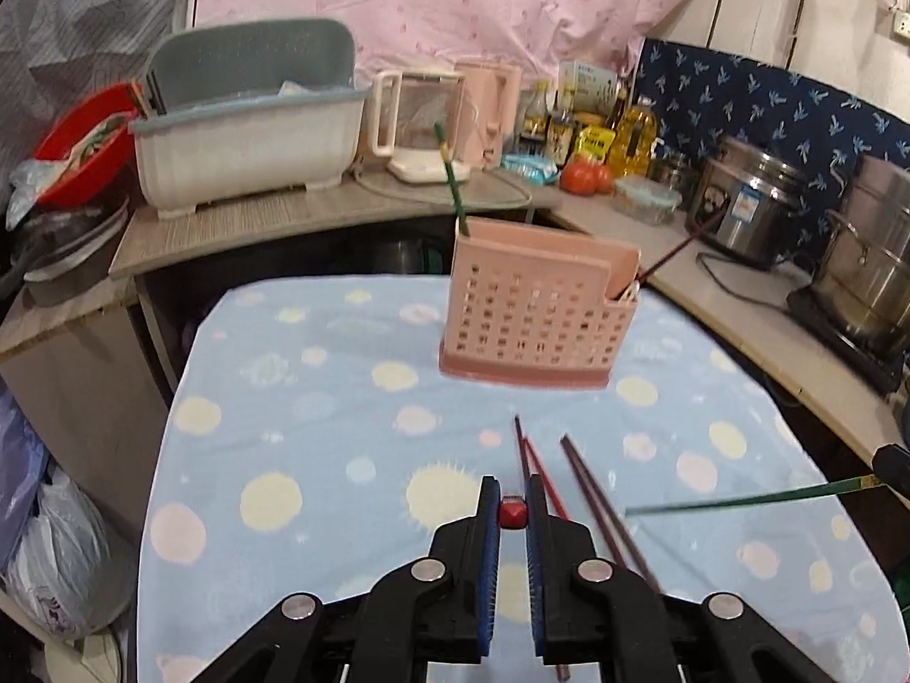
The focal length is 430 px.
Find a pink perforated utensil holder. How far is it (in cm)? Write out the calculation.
Location: (536, 314)
Endpoints: (449, 294), (631, 319)
Size in pixels = sqrt((631 - 449)^2 + (319 - 294)^2) = 184 px
Actual size: about 18.3 cm
Distance = focal length * actual size / size in pixels = 430 * 18.3 / 184 = 42.8 cm
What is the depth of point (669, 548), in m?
0.318
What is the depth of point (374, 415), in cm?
37.1
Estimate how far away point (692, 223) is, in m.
0.891
